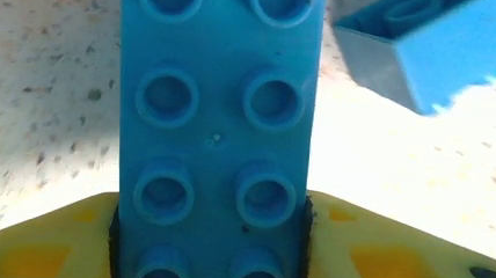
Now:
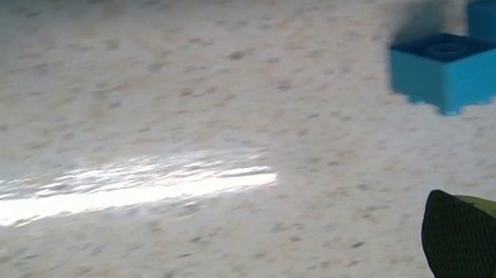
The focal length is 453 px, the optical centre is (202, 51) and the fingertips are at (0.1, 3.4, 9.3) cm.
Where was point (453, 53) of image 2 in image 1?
[418, 16]
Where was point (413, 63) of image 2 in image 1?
[361, 43]
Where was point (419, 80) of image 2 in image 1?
[376, 68]
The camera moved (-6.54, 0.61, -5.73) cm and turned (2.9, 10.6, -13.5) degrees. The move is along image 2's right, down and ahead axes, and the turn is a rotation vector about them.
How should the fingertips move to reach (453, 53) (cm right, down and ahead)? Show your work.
In image 1: (418, 16)
Lens distortion: small
With the camera's turn undone = (418, 16) rotated by (-2.9, -10.6, 13.5) degrees = (323, 79)
Shift in x = 323 - 453 = -130 px
Pixels from centre = 323 - 202 = 121 px
Depth = (focal length × move right - pixels from centre × move ahead) / shift = (453 × (-6.54) - 121 × (-5.73)) / (-130) = (-2962.62 - (-693.33)) / (-130) = -2269.29 / (-130) = 17.5 cm
Right of the camera = (x - centre x) × depth / focal length = (453 - 202) × 17.5 / 453 = 9.7 cm
Down from the camera = (y - centre y) × depth / focal length = (53 - 51) × 17.5 / 453 = 0.1 cm
Offset = (right, down, depth) - fingertips = (9.7, 0.1, 17.5) - (0.1, 3.4, 9.3) = (9.6, -3.3, 8.2) cm
Would the fingertips close on that exact spot? no
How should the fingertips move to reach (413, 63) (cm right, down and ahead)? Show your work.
In image 1: (361, 43)
Lens distortion: small
With the camera's turn undone = (361, 43) rotated by (-2.9, -10.6, 13.5) degrees = (268, 92)
Shift in x = 268 - 413 = -145 px
Pixels from centre = 268 - 202 = 66 px
Depth = (focal length × move right - pixels from centre × move ahead) / shift = (453 × (-6.54) - 66 × (-5.73)) / (-145) = (-2962.62 - (-378.18)) / (-145) = -2584.44 / (-145) = 17.8 cm
Right of the camera = (x - centre x) × depth / focal length = (413 - 202) × 17.8 / 453 = 8.3 cm
Down from the camera = (y - centre y) × depth / focal length = (63 - 51) × 17.8 / 453 = 0.5 cm
Offset = (right, down, depth) - fingertips = (8.3, 0.5, 17.8) - (0.1, 3.4, 9.3) = (8.2, -2.9, 8.5) cm
Would the fingertips close on that exact spot? no
